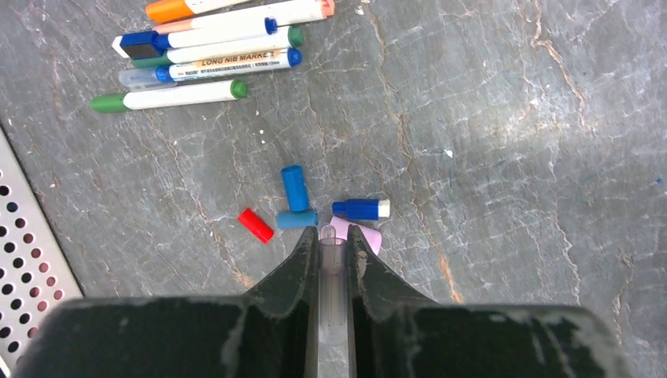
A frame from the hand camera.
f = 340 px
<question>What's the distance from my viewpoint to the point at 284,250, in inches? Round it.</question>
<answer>11 in</answer>
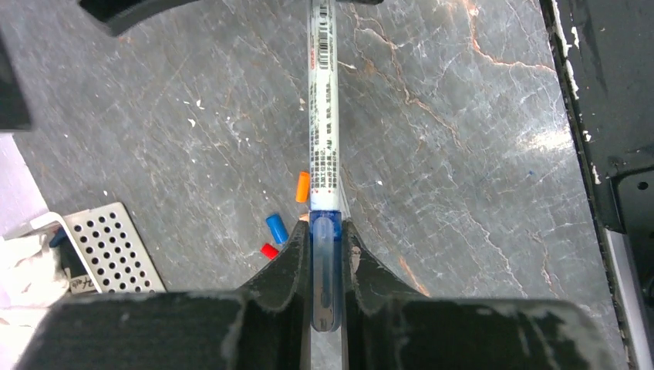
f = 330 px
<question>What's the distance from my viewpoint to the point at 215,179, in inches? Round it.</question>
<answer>16 in</answer>
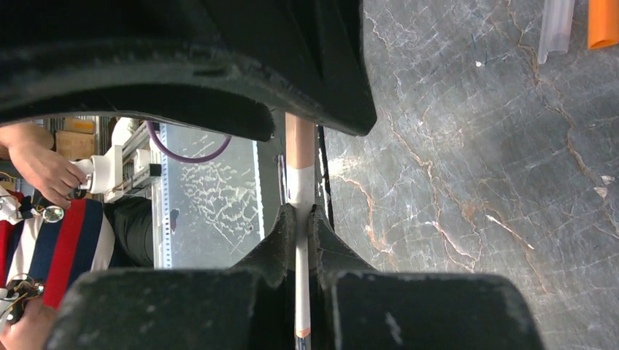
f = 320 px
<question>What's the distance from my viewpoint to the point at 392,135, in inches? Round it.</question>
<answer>11 in</answer>
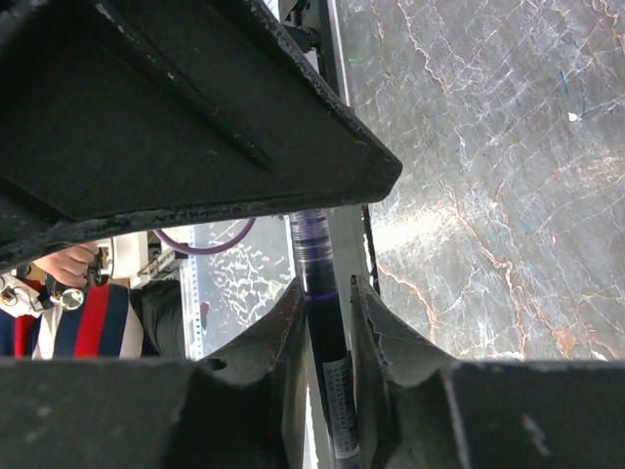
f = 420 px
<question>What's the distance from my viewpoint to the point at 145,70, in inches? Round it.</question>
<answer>3 in</answer>
